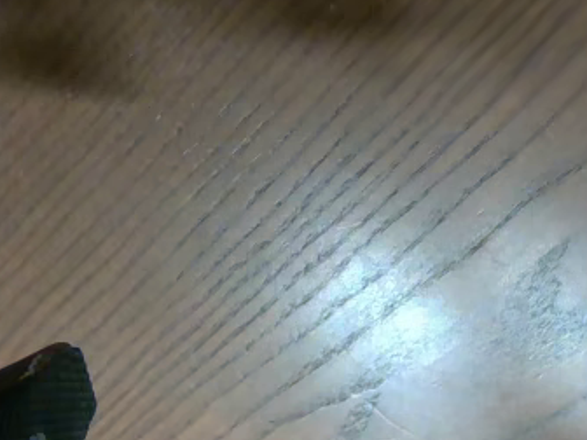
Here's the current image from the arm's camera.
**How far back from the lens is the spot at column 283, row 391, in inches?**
7.2 in

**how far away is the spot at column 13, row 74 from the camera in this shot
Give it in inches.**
5.7 in

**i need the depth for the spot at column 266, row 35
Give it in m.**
0.138 m

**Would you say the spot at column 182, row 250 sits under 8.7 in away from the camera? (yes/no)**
yes

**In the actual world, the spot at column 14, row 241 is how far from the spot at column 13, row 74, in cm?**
4.6 cm

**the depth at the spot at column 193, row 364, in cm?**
17.8 cm

